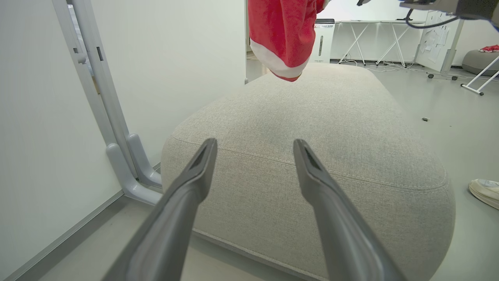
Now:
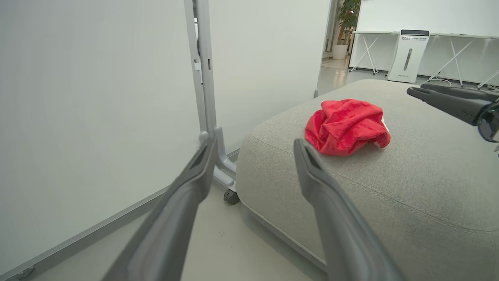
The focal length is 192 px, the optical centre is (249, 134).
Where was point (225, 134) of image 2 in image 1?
[143, 142]
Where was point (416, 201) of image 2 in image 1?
[368, 172]
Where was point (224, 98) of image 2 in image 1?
[135, 97]
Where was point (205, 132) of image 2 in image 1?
[113, 145]
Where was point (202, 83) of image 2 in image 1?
[93, 79]
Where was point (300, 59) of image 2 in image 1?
[222, 47]
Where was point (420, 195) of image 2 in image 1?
[370, 165]
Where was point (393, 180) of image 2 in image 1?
[340, 155]
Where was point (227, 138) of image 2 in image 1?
[148, 147]
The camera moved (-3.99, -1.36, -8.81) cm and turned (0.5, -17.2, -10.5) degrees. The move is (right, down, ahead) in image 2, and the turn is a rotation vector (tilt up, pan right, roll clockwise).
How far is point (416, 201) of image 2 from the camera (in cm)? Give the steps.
Same point in image 1: (368, 172)
Lens distortion: too large to triangulate
Depth by eye ≈ 29.4 cm
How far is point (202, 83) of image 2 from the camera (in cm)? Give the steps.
Same point in image 1: (93, 79)
Lens distortion: too large to triangulate
Depth by eye ≈ 65.4 cm
